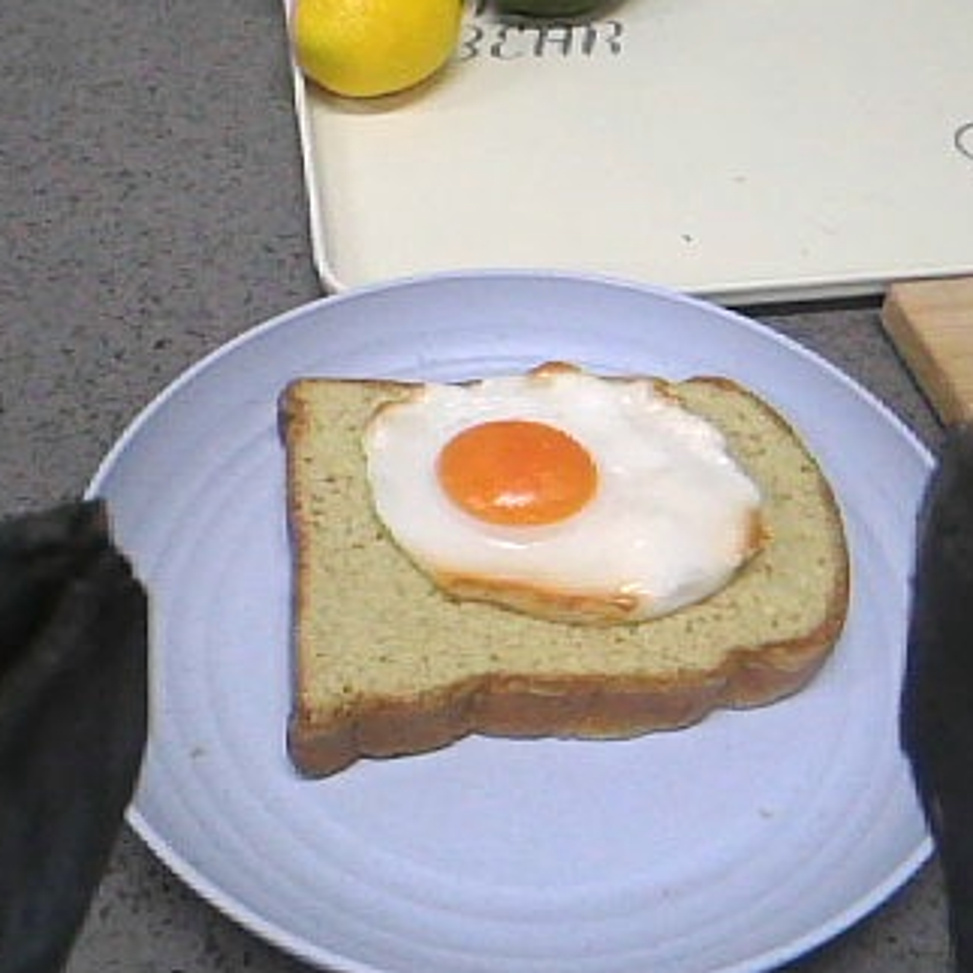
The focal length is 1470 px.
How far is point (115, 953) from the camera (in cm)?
30.6
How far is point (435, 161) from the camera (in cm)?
54.8
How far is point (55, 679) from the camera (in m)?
0.091
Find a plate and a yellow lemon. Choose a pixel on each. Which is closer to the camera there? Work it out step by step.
Plate: at (492, 875), depth ≈ 32.1 cm
Yellow lemon: at (381, 10), depth ≈ 55.0 cm
Depths: 32.1 < 55.0
Closer: plate
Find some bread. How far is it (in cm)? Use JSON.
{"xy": [408, 670], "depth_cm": 33.7}
